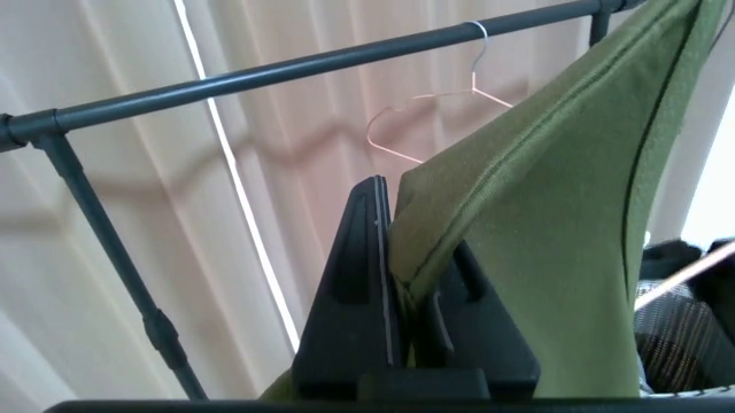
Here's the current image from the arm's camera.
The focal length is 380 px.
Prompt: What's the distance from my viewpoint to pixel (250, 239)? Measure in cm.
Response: 65.2 cm

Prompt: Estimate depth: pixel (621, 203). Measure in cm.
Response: 12.1 cm

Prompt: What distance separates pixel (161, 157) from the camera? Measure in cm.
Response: 59.2 cm

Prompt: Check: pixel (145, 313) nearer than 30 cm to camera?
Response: no

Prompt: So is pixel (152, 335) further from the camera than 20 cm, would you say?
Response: yes

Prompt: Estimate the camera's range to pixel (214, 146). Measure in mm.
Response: 571 mm

